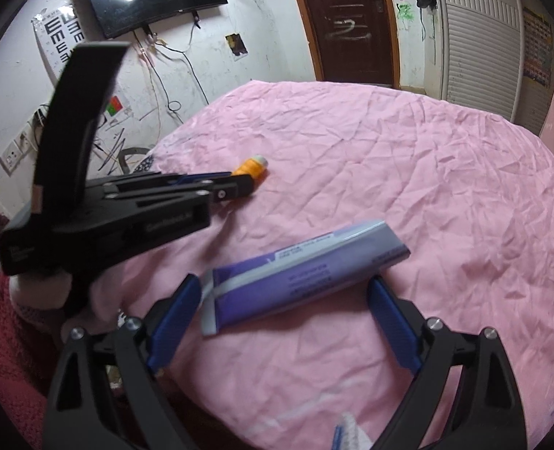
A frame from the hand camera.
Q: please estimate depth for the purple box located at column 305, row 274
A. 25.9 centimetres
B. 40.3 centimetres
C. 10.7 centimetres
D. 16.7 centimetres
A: C
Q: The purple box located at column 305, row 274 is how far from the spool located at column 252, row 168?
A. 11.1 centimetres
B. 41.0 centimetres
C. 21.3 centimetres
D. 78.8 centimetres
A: A
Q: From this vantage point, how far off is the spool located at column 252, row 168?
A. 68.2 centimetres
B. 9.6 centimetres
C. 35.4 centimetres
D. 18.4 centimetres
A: D
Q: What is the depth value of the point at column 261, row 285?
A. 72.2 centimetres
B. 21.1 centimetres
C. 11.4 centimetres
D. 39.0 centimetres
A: C
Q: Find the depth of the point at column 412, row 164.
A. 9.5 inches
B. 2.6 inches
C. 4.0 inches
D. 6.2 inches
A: D
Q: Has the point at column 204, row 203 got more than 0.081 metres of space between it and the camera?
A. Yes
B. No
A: A
